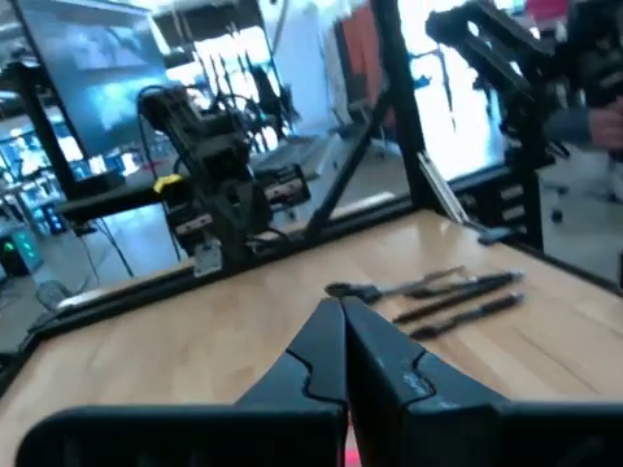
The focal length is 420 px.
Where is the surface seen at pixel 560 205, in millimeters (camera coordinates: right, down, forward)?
(1469, -165, 2521)

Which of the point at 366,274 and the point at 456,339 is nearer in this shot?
the point at 456,339

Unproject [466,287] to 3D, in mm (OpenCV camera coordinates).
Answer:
(183, 64, 502)

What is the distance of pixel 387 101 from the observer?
2.402 feet

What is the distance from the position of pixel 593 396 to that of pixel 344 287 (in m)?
0.308

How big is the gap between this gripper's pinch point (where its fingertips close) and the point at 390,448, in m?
0.045

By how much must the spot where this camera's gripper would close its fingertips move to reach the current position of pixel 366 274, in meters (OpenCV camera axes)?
(0.072, 0.039, 0.500)

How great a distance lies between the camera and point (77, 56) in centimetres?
110.2

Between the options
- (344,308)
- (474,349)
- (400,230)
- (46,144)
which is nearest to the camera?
(344,308)

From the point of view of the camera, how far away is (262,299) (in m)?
0.627

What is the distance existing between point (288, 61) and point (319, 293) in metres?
3.920

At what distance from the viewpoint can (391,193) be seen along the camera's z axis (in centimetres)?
92.2

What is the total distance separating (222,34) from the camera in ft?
11.232

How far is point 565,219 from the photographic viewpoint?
7.727 ft

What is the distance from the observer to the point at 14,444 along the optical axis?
452 millimetres

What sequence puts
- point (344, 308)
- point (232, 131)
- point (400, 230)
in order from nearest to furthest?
point (344, 308)
point (232, 131)
point (400, 230)

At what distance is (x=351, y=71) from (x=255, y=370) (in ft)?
14.044

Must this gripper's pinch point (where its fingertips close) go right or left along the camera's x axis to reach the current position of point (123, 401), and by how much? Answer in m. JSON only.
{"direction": "left", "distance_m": 0.224}

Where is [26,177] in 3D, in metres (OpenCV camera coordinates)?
(-2.990, -0.592, 4.281)

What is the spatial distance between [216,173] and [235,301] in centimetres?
21.9

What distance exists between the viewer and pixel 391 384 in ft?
0.213

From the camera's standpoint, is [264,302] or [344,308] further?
[264,302]

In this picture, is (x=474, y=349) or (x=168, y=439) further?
(x=474, y=349)

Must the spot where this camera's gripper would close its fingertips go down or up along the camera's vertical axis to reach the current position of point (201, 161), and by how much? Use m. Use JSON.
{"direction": "up", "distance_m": 0.107}

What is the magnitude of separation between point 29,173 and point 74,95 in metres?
4.036

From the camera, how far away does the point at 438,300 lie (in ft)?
1.638

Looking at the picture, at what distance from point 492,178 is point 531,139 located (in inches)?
4.10
